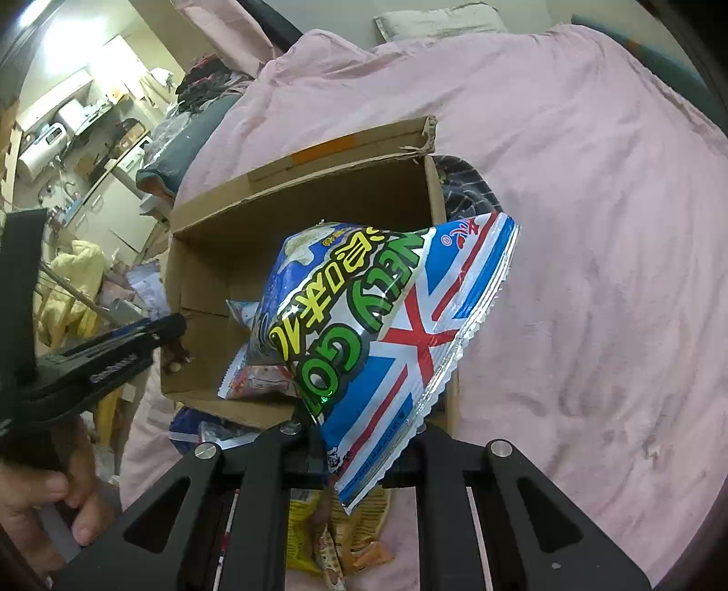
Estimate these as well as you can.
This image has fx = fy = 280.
Operator: Between the point at <165, 450> and the open cardboard box at <200, 255>, what's the distance? Give it in meters.
Robot: I'd say 0.283 m.
Operator: Between the point at <321, 444> and the dark cloth at <469, 191>, what's the distance? Give it in meters.
Robot: I'd say 0.267 m.
Operator: Between the point at <351, 255> and the point at <334, 151>, what's the distance? Give it in meters.
Robot: I'd say 0.319 m.
